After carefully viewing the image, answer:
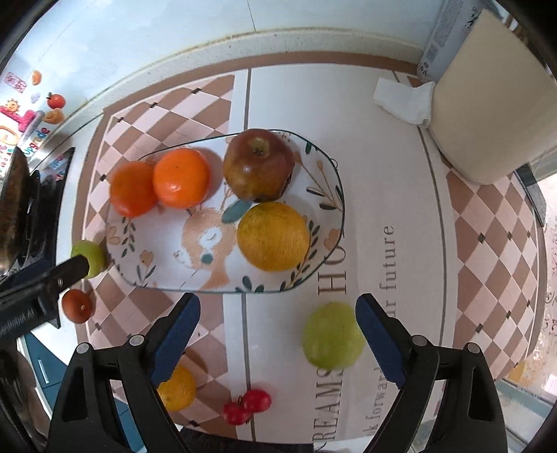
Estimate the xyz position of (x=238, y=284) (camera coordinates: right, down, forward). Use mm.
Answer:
(-35, 43, 189)

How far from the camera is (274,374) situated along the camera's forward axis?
0.641 feet

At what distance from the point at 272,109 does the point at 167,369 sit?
275mm

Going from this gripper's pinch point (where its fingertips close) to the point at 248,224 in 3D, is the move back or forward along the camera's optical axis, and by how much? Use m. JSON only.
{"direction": "forward", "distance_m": 0.029}

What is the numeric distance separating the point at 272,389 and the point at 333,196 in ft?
0.69

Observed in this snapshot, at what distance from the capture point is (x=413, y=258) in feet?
0.64

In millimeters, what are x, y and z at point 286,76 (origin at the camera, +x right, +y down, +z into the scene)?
(14, -226, 242)

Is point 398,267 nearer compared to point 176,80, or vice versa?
point 398,267

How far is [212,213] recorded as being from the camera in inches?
8.56

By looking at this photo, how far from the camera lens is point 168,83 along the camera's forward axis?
268 millimetres

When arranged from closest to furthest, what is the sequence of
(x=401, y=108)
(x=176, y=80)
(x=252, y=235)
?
(x=252, y=235) → (x=401, y=108) → (x=176, y=80)

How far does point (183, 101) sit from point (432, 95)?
351 mm

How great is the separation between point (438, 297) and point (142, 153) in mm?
428

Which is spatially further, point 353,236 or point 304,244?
point 353,236

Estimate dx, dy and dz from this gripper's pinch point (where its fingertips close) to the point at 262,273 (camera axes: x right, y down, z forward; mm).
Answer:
(-15, -3, 66)

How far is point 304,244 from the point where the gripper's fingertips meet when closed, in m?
0.05

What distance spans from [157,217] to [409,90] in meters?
0.38

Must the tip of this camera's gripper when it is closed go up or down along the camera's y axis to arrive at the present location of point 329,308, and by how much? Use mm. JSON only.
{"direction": "down", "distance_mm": 23}

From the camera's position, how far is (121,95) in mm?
269

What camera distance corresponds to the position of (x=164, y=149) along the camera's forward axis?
0.698ft

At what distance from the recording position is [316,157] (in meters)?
0.19

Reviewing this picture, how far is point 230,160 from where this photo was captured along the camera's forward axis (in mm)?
163

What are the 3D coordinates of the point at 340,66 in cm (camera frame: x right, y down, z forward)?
(9.5, -25.4, 23.7)

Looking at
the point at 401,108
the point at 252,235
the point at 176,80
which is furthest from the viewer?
the point at 176,80

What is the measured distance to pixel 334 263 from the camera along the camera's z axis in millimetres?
205

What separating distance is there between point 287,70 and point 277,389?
1.349 feet
